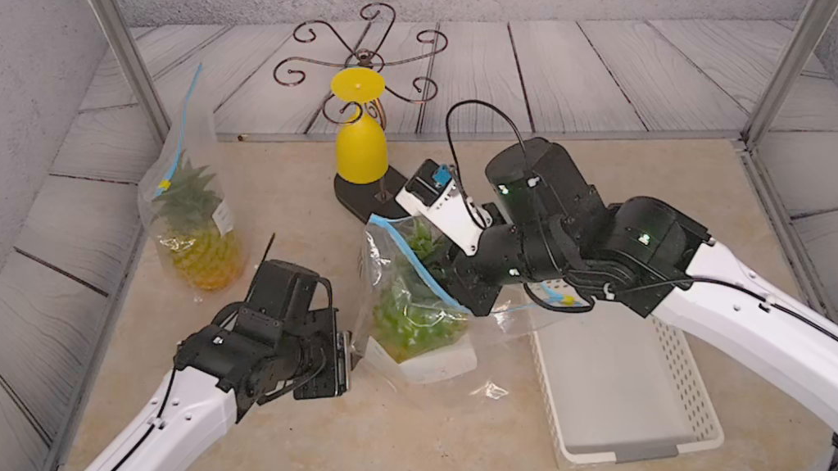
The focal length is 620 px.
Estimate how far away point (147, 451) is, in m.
0.48
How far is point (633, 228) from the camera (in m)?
0.48
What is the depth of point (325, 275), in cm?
67.9
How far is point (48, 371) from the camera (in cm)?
89.5
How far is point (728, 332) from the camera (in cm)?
45.1
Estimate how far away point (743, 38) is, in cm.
111.2
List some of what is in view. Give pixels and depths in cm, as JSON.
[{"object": "copper wire glass stand", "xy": [367, 192], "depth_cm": 111.8}, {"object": "yellow plastic wine glass", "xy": [361, 142], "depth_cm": 89.7}, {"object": "white perforated plastic basket", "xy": [613, 389], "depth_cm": 87.8}]
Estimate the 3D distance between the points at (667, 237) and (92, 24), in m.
0.97
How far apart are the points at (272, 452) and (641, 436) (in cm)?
50.8
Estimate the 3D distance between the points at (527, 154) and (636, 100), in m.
0.79
